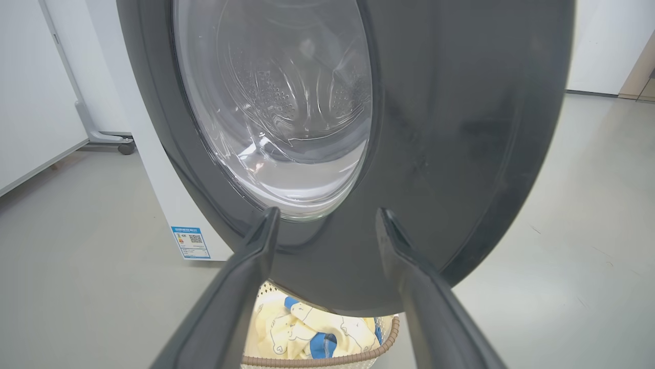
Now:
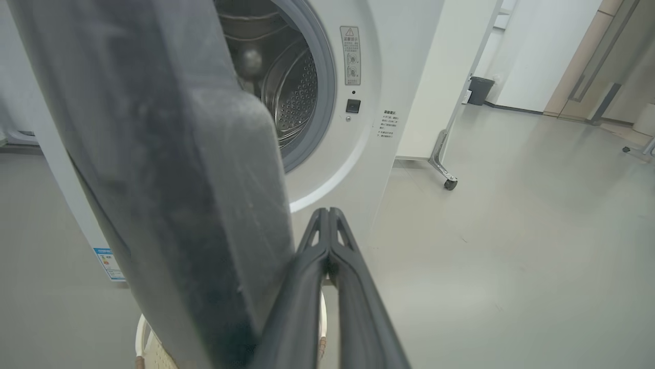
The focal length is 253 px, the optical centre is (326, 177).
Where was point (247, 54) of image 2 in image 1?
[304, 43]
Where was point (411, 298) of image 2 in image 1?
[480, 289]
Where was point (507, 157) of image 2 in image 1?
[580, 143]
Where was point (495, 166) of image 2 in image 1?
[566, 153]
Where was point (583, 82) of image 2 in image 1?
out of view
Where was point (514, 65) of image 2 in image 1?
[581, 43]
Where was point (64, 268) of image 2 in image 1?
[144, 248]
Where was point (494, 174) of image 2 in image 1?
[565, 162]
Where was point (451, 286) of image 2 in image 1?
[525, 279]
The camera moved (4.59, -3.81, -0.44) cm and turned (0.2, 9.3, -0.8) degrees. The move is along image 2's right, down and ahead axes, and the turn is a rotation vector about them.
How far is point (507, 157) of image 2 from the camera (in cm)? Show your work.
In image 1: (580, 143)
Lens distortion: too large to triangulate
Depth by eye ≈ 164.6 cm
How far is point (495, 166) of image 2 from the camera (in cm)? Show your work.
In image 1: (566, 153)
Lens distortion: too large to triangulate
Depth by eye ≈ 148.5 cm
